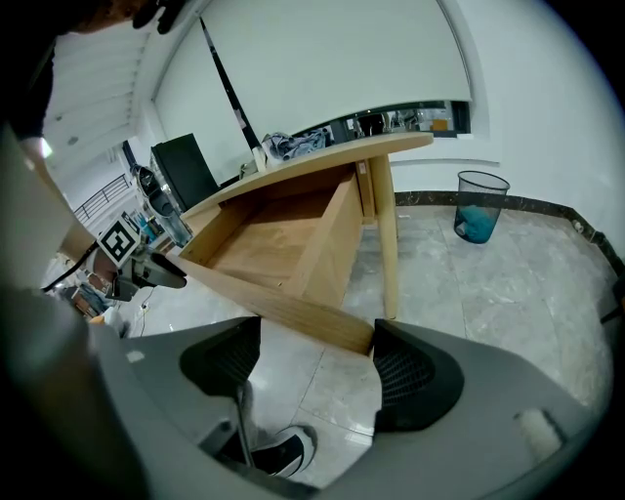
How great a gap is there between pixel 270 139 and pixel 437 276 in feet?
3.89

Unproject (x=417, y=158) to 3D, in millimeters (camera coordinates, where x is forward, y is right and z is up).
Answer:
(626, 552, 474)

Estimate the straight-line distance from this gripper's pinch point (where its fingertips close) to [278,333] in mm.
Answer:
449

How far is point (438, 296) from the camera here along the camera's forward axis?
0.37m

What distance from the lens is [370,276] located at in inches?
21.01

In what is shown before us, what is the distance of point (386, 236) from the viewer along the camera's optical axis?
0.26 m

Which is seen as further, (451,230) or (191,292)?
(191,292)

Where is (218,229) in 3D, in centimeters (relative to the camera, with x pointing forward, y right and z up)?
(32.9, -23.9, 4.3)

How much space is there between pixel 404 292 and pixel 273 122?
1489 millimetres

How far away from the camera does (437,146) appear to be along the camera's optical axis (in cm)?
55.8

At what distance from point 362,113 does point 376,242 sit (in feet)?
2.83

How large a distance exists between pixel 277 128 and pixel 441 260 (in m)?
1.46

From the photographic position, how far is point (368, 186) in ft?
0.67

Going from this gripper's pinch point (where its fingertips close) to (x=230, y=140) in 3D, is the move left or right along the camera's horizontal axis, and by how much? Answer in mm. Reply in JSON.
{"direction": "left", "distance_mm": 848}

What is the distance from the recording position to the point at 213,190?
1.15 metres

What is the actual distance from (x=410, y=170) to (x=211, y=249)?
0.98 meters

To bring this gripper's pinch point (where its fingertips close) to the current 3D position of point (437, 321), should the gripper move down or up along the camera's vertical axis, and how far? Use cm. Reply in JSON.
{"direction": "down", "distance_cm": 16.1}

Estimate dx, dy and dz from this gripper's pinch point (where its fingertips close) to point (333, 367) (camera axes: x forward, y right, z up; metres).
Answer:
(0.224, 0.058, -0.272)

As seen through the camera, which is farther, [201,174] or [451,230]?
[201,174]

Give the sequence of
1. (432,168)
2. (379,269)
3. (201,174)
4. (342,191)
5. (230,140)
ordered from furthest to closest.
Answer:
(230,140) > (201,174) > (432,168) > (379,269) > (342,191)

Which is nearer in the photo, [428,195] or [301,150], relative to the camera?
[428,195]

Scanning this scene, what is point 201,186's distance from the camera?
3.435 ft

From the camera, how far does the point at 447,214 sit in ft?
2.13

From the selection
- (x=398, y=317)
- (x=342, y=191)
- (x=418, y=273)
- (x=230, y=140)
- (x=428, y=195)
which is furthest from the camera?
(x=230, y=140)

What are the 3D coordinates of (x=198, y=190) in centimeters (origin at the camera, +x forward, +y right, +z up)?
(103.3, -99.4, 48.4)

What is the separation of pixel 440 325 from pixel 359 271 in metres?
0.34

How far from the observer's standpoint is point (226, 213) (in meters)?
0.34
